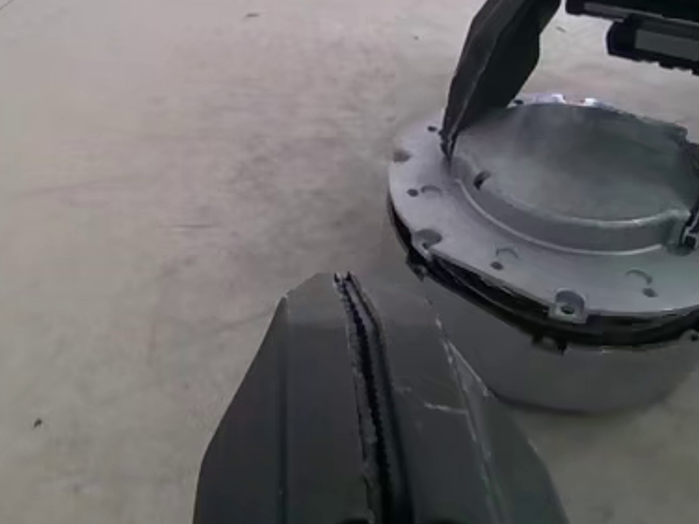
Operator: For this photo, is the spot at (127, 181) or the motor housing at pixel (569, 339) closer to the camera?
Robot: motor housing at pixel (569, 339)
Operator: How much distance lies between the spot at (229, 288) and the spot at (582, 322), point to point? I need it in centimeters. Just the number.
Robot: 9.7
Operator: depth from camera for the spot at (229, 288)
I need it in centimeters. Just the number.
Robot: 20.8
